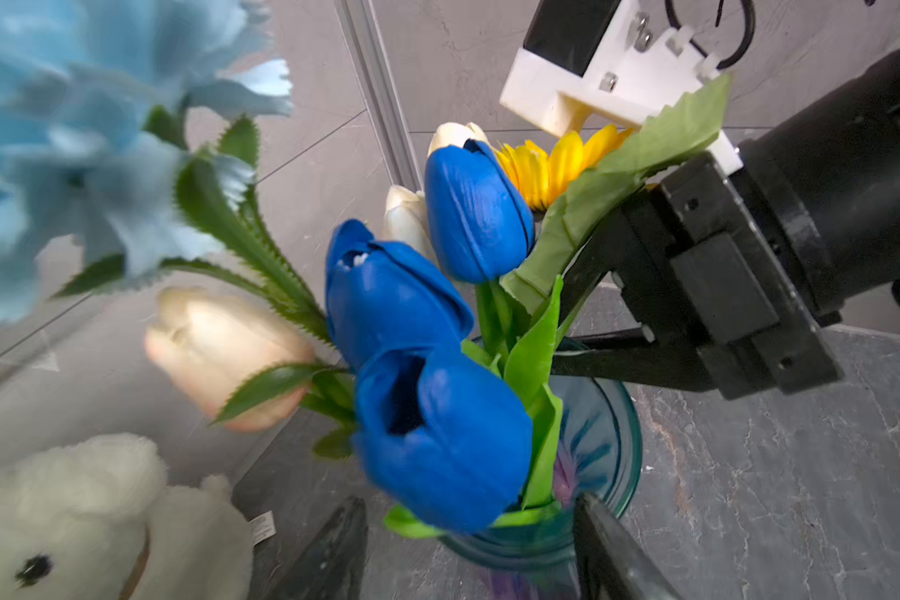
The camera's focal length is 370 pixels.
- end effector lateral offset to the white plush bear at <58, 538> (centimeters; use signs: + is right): -24.0
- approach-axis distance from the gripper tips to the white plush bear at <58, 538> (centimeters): 7.3
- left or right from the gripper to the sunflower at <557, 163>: right
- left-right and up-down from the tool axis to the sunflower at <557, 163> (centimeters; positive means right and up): (3.4, 7.2)
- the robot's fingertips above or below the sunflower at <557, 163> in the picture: below
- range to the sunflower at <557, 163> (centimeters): 13.8
